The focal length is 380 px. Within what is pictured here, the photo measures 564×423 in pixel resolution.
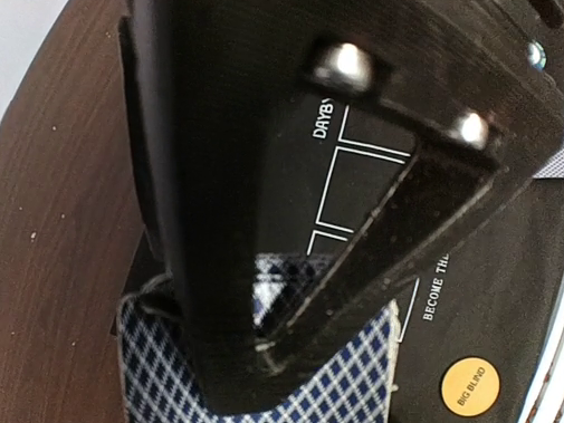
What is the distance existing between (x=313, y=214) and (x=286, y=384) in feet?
0.850

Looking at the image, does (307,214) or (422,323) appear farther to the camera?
(307,214)

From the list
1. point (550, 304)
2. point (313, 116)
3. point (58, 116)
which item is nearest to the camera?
point (550, 304)

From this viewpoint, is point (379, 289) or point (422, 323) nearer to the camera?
point (379, 289)

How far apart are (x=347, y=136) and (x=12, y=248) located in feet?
1.374

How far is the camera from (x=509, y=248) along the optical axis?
0.909 ft

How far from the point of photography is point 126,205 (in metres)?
0.363

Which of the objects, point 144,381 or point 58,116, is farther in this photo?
point 58,116

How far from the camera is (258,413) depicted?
0.207ft

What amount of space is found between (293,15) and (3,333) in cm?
52.0

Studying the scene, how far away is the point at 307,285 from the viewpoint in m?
0.070

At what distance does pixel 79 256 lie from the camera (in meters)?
0.364

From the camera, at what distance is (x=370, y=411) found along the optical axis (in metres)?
0.063

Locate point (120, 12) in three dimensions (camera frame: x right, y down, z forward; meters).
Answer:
(-0.219, -0.273, 0.431)

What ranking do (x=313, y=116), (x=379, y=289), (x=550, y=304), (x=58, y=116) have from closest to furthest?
(x=379, y=289)
(x=550, y=304)
(x=313, y=116)
(x=58, y=116)

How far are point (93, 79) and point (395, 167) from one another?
372 mm

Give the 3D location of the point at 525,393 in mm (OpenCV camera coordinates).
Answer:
(203, 149, 241)

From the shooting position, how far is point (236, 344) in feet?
0.182

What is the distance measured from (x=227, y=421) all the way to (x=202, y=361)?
0.67 inches

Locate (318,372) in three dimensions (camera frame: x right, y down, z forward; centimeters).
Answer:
(0.7, 2.9, 6.4)

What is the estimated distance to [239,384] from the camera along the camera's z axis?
0.198 feet

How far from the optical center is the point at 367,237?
6.0cm

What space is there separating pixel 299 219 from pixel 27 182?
0.353 meters
